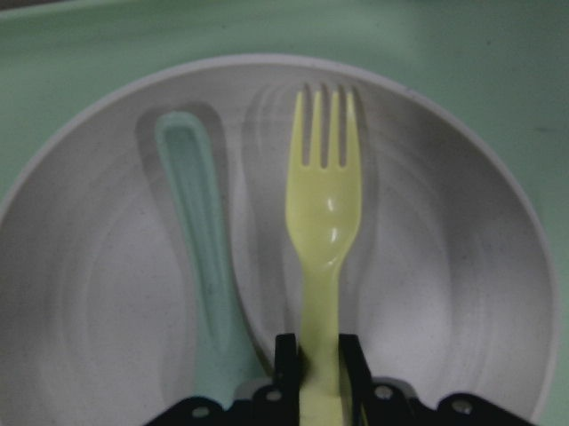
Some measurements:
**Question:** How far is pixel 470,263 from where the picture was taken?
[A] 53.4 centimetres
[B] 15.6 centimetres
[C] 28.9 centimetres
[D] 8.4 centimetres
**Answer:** B

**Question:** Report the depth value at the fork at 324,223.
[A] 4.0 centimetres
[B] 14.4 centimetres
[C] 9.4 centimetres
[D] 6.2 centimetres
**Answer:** B

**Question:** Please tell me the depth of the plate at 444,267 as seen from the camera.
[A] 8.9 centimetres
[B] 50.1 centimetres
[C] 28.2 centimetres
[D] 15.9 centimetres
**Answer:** D

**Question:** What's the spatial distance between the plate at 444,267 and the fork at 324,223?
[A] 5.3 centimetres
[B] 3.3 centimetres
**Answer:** A

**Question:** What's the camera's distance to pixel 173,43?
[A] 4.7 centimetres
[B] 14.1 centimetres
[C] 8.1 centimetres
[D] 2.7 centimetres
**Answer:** B

